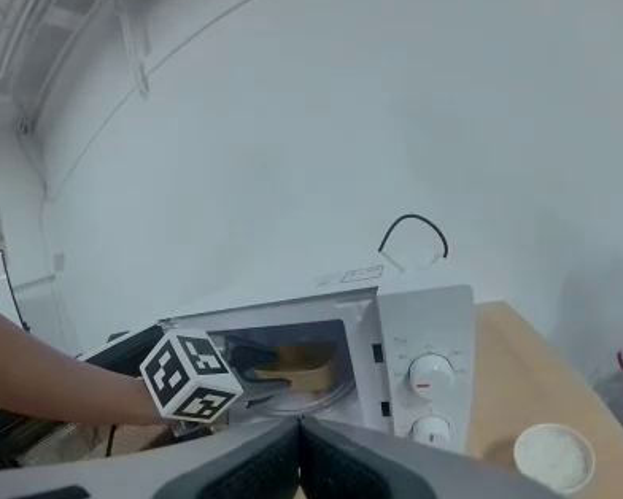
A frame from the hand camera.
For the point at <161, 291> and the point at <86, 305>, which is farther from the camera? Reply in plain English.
The point at <86, 305> is deeper.
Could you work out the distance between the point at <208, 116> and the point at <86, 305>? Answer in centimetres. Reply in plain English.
Around 176.7 cm, point to point.
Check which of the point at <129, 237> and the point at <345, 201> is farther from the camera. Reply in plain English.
The point at <129, 237> is more distant.
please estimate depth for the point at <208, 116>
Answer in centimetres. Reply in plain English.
86.3 cm, roughly.
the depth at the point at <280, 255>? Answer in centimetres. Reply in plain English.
Around 83.9 cm.
